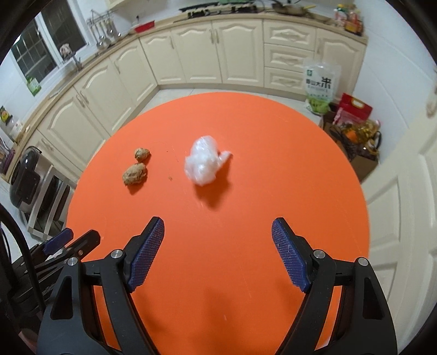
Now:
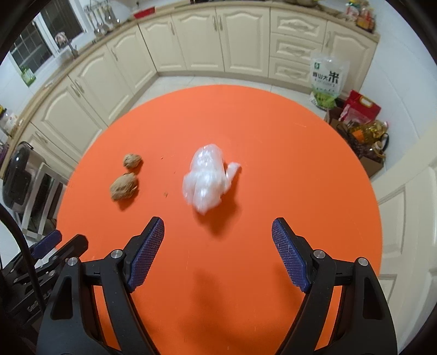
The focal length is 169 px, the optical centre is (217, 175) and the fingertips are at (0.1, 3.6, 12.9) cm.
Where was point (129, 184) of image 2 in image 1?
[139, 171]
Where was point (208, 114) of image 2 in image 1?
[205, 116]
